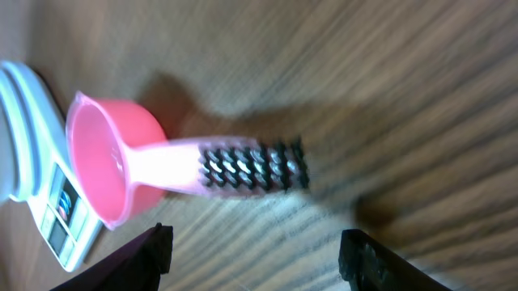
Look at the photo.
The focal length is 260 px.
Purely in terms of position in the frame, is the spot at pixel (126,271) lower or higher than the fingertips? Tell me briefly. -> In the frame, the spot at pixel (126,271) appears lower than the fingertips.
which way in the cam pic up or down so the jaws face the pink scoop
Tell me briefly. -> Up, in the image.
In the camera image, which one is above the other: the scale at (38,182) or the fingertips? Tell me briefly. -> In the camera image, the scale at (38,182) is above the fingertips.
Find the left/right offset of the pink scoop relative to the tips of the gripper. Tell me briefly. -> I'd say 2.4 inches to the left.
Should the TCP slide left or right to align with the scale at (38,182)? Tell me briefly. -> I'd say left.
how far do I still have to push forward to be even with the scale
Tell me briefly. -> Still 5.7 inches.
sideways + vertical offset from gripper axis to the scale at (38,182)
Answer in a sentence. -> Move the gripper 8.5 inches to the left and 2.7 inches down.
